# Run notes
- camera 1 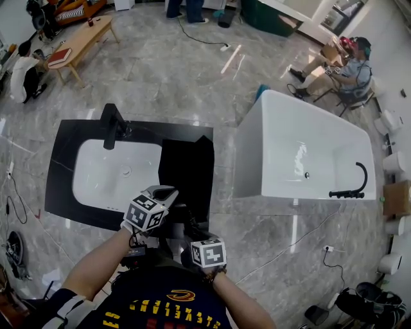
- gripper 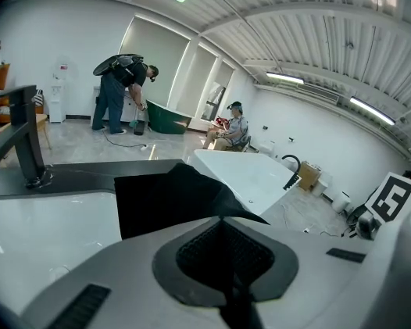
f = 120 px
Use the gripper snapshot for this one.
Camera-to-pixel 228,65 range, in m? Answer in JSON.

{"result_m": 3.32}

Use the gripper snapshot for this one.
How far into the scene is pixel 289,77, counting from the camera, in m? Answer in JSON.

{"result_m": 2.25}

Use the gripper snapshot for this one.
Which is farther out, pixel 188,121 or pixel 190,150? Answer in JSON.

{"result": "pixel 188,121"}

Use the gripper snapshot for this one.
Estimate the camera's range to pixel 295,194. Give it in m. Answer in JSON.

{"result_m": 2.27}

